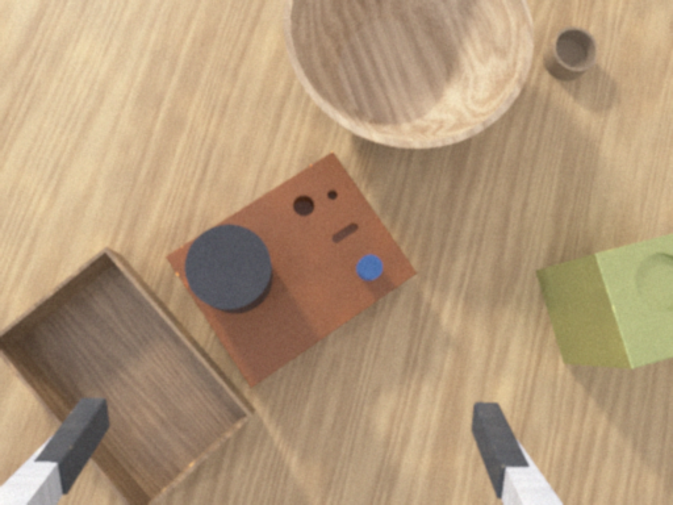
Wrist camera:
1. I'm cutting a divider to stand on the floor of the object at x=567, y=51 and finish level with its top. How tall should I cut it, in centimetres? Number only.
1.2
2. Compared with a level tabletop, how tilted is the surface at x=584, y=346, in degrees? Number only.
90
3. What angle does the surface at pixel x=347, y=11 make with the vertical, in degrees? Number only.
35
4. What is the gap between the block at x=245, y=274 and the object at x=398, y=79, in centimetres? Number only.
1.7
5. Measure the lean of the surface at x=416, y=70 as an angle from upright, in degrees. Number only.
90
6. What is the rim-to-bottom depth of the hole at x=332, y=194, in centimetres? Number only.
0.9
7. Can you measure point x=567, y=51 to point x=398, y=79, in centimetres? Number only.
12.2
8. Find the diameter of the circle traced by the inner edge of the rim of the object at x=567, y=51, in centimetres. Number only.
2.8
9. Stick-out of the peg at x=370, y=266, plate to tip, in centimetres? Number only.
1.0
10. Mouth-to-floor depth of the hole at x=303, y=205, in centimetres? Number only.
1.5
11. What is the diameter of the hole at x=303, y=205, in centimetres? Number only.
1.3
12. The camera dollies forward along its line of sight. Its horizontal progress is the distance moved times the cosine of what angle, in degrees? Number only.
80
